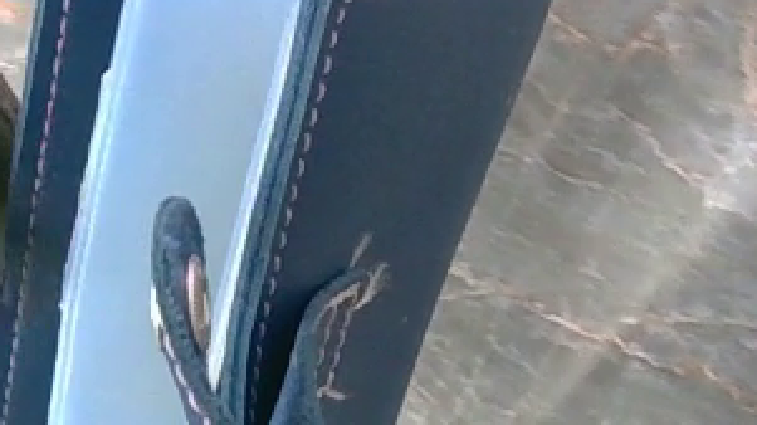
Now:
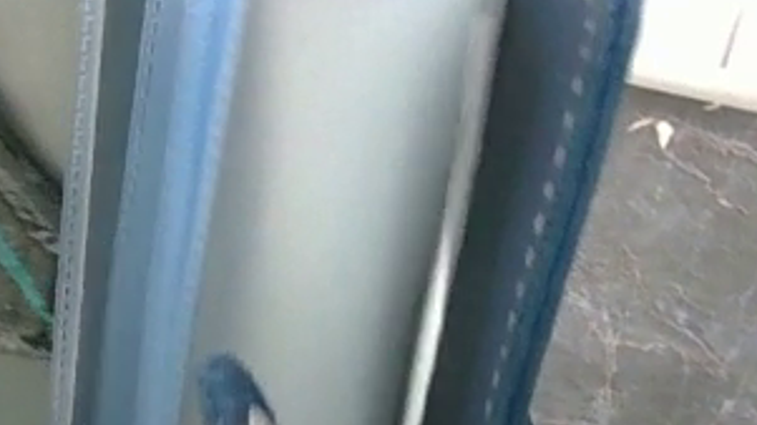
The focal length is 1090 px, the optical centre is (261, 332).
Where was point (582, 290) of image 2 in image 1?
out of view
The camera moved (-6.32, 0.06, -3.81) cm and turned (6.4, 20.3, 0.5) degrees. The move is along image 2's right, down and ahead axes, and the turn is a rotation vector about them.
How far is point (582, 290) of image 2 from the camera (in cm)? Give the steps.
Match in image 1: out of view, so can't triangulate
Estimated depth: about 29.7 cm
